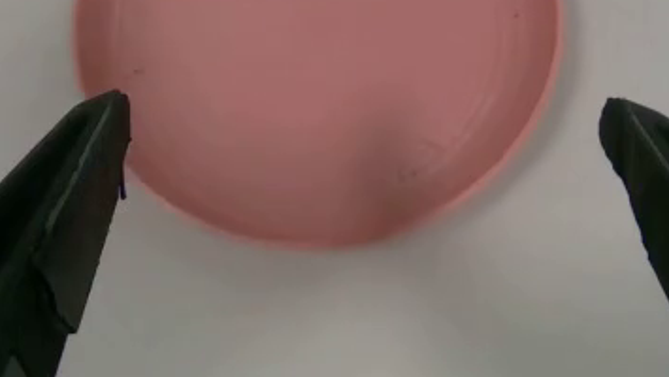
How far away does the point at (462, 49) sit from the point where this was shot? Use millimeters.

235

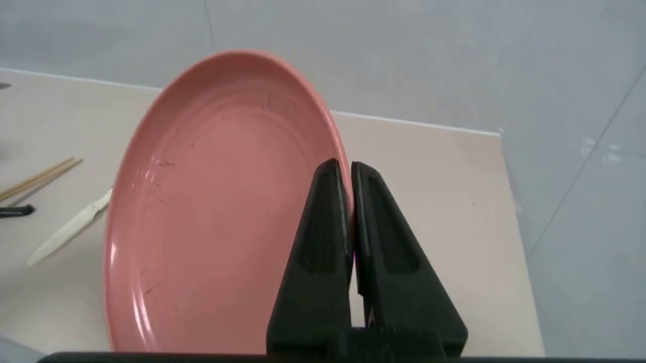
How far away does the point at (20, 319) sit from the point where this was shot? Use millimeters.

357

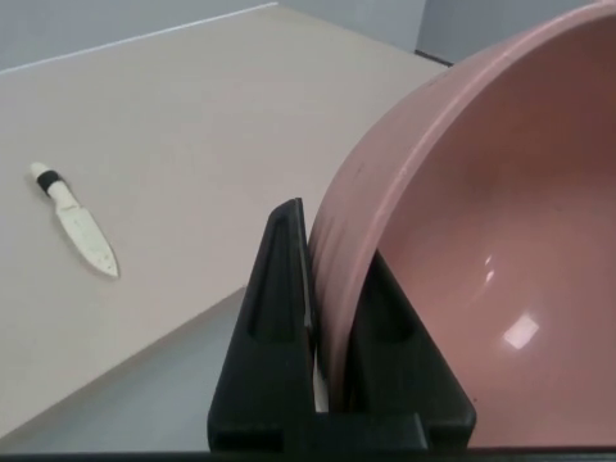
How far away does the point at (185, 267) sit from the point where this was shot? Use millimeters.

367

